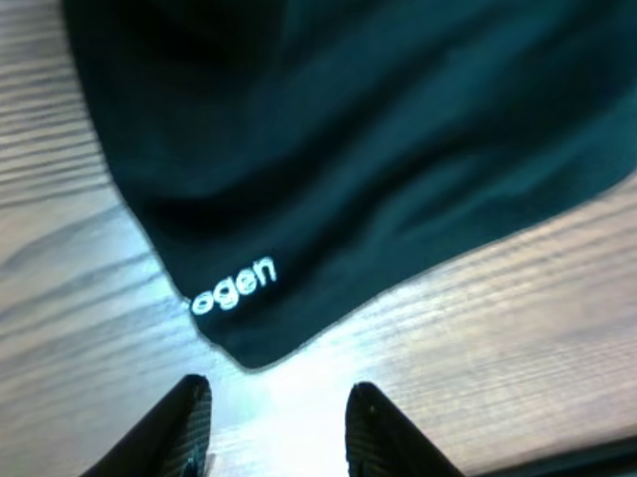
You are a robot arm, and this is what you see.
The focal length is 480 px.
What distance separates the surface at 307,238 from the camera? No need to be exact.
15 cm.
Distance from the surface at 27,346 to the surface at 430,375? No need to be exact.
16 cm.
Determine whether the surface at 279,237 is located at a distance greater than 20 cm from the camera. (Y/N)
N.
